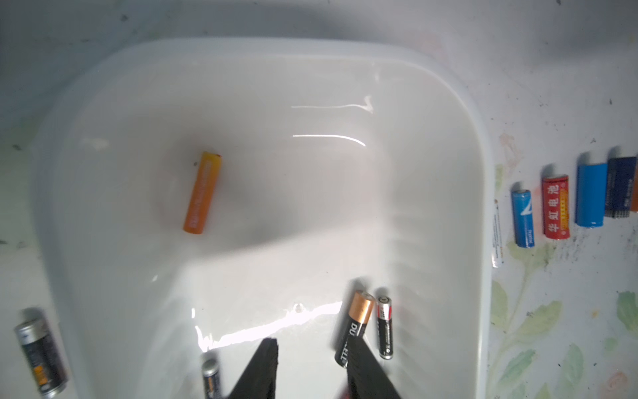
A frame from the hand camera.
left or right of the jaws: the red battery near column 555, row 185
right
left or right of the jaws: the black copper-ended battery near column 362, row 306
right
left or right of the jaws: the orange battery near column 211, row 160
left
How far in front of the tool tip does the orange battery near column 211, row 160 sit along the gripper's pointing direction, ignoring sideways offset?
6.1 centimetres
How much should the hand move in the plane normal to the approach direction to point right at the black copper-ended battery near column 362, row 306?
3.4 centimetres to the right, 3.5 centimetres down
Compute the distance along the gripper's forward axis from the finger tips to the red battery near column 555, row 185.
10.0 centimetres
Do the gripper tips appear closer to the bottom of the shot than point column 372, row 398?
no
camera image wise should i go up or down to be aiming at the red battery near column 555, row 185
up
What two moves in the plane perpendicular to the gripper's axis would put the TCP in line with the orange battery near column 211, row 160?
5.7 centimetres to the left, 5.6 centimetres up
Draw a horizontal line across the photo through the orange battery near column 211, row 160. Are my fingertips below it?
yes
